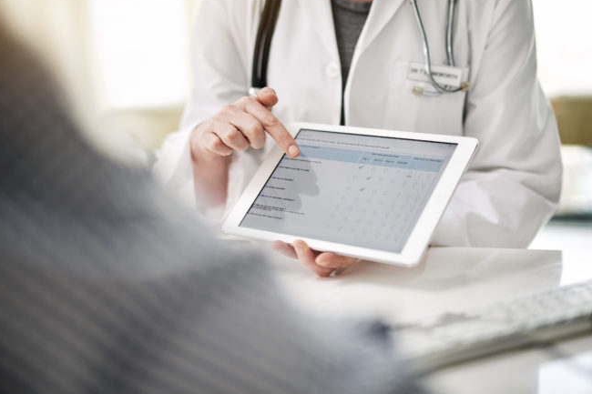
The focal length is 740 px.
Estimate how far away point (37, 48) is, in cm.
42.4
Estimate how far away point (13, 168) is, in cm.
42.7
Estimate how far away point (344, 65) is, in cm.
108.1
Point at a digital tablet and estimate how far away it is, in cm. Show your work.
Location: (354, 192)
Endpoints: (230, 212), (460, 177)
Size in pixels = √((460 − 230)² + (212 − 177)²) = 233 px
True size ≈ 25.0 cm
Depth = focal length × true size / size in pixels = 740 × 25.0 / 233 = 79.4 cm
